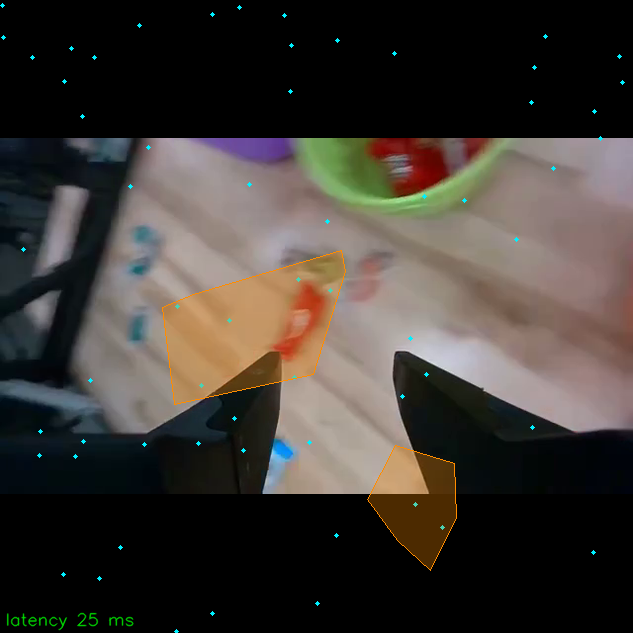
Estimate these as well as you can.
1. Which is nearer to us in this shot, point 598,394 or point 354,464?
Point 598,394.
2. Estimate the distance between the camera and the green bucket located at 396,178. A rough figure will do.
About 28 cm.
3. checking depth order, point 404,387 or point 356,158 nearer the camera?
Point 404,387.
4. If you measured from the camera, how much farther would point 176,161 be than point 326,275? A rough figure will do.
About 11 cm.
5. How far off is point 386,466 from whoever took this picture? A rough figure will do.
About 32 cm.
